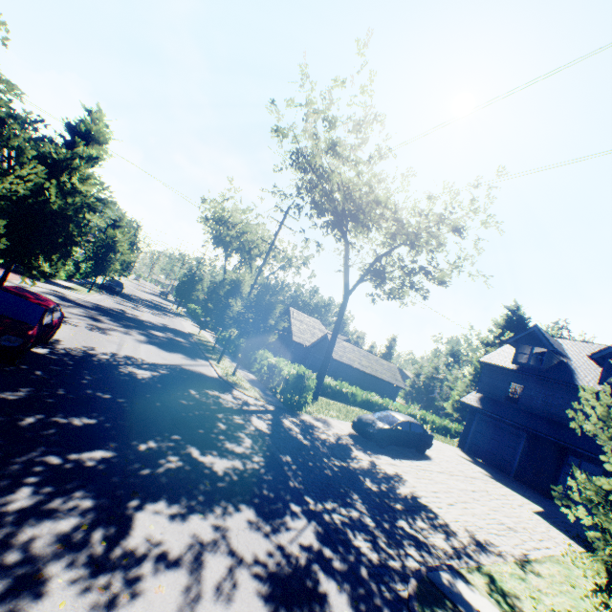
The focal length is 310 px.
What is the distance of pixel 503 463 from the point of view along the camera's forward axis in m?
20.6

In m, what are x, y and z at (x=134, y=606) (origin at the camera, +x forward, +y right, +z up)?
(3.68, -2.06, -3.61)

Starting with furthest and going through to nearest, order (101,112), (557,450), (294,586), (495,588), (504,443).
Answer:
1. (101,112)
2. (504,443)
3. (557,450)
4. (495,588)
5. (294,586)

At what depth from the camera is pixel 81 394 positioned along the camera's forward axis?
27.6 feet

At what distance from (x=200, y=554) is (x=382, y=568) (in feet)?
13.0

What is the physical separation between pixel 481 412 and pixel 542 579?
15.8 meters

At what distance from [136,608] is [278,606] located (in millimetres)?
2003

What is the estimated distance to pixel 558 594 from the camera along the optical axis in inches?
317

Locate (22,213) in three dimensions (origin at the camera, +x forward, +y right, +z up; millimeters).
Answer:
(11008, -10199, 3320)

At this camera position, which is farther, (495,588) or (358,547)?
(495,588)

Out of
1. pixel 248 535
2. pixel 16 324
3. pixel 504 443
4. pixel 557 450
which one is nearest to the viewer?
pixel 248 535

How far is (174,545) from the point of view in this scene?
15.7 ft

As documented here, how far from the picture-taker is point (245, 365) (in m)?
24.1

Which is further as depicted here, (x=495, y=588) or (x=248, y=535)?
(x=495, y=588)

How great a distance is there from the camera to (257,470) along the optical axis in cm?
833

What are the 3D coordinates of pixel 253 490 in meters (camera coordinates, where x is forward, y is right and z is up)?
(7.30, -1.24, -4.39)

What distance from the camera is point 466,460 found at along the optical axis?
19.0 m

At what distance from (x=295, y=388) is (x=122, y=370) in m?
8.67

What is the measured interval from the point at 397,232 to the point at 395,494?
60.1ft

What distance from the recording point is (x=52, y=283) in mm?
24484

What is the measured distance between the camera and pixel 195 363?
18.3 metres

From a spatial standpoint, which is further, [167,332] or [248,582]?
[167,332]

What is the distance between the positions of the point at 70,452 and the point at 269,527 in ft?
13.6
